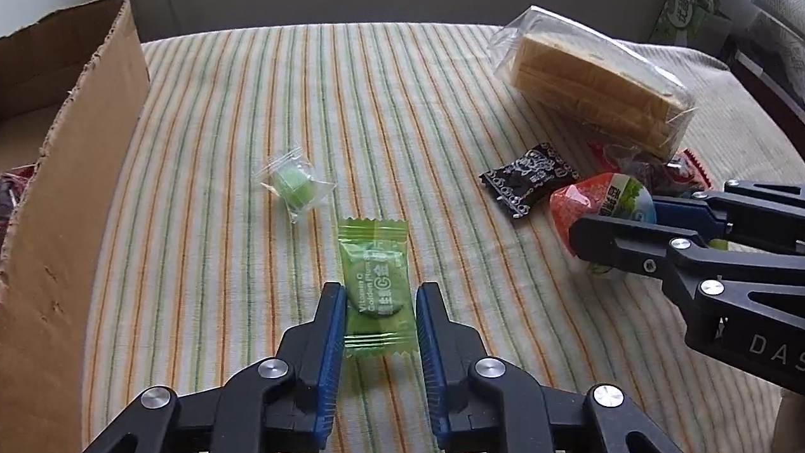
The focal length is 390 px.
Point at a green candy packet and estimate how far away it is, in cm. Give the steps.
Location: (372, 246)
Edges: (372, 219), (381, 352)
Span in pixels = sqrt((381 - 372)^2 + (352 - 219)^2) = 133 px
Real span: about 4.5 cm
Depth = focal length * real span / span in pixels = 390 * 4.5 / 133 = 13.2 cm
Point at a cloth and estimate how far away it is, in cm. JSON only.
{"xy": [206, 271], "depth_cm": 14.0}
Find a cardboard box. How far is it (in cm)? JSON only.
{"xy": [55, 93], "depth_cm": 19.1}
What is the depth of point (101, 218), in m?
0.140
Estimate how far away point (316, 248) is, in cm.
15.3
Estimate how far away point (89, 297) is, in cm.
12.1
